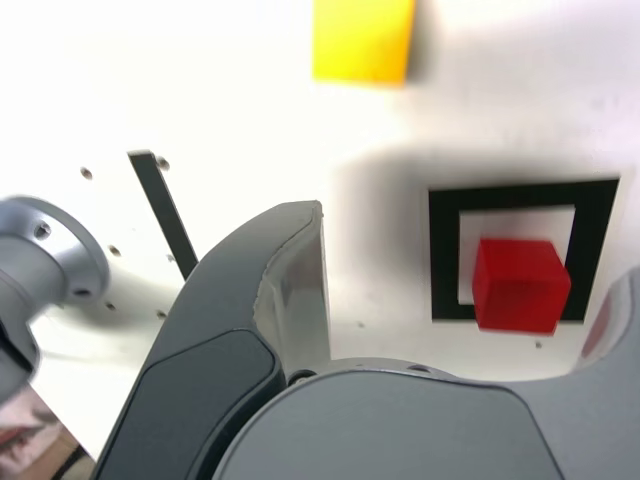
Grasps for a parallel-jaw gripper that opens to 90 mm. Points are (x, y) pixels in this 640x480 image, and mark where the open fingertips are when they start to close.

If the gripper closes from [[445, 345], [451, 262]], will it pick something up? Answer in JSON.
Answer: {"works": false, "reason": "slips"}

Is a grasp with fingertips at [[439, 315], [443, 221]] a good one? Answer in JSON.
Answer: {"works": false, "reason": "misses"}

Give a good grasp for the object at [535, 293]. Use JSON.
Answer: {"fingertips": [[445, 292], [589, 250]]}

